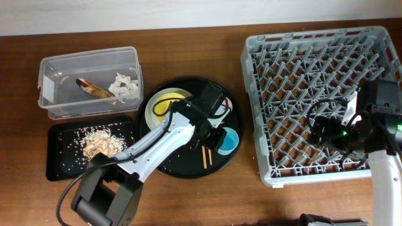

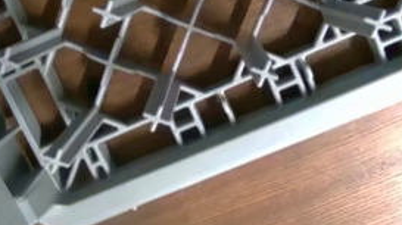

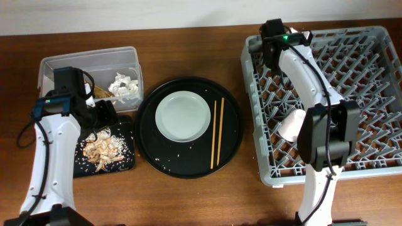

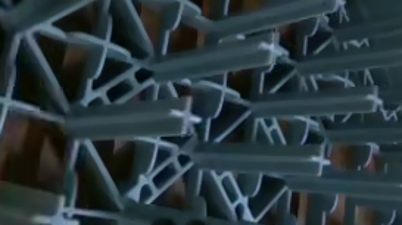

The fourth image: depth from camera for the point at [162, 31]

9.9in.

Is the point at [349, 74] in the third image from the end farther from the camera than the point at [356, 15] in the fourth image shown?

Nope.

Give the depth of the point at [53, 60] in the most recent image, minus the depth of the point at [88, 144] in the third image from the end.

-3.8in.

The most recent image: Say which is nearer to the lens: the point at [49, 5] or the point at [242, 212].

The point at [49, 5].

